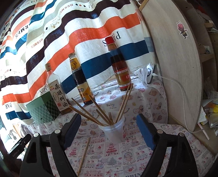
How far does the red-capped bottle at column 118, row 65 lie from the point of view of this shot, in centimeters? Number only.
34.0
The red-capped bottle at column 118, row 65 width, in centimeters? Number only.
6.2
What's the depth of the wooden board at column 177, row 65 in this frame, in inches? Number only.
7.5
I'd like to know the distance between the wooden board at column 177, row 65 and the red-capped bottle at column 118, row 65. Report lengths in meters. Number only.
0.233
